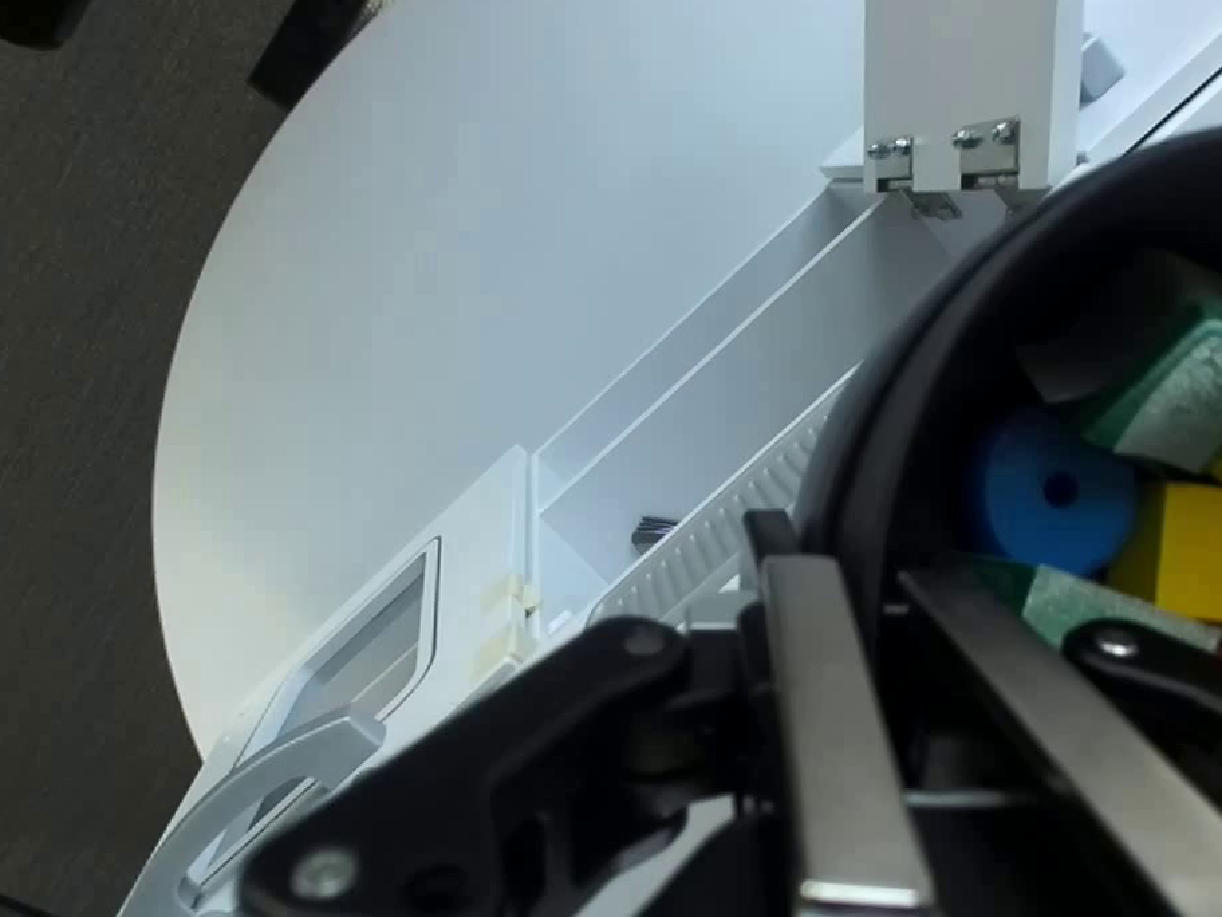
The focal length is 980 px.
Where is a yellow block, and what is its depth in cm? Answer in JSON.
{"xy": [1203, 559], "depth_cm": 17.5}
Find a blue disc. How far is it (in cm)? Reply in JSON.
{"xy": [1025, 472], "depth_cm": 18.2}
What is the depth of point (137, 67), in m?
1.273
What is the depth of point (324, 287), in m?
0.640
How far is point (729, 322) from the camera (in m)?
0.598
